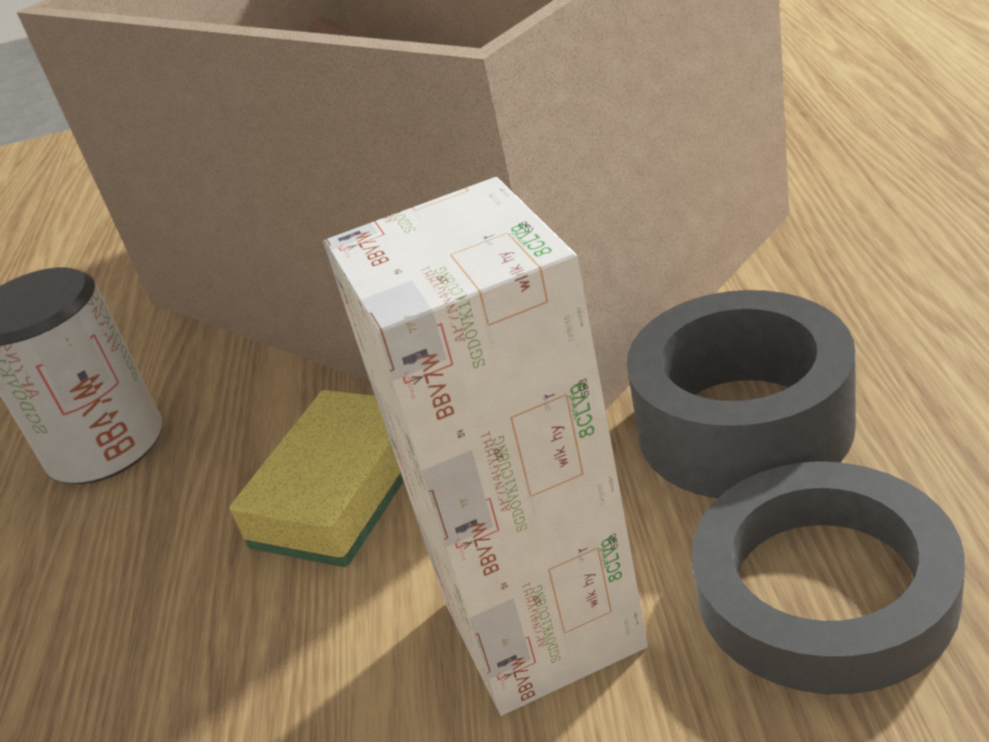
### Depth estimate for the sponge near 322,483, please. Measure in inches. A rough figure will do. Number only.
22

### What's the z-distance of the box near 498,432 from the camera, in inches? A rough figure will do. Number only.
15

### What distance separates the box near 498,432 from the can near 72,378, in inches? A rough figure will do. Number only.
13

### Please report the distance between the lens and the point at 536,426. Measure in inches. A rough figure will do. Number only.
15

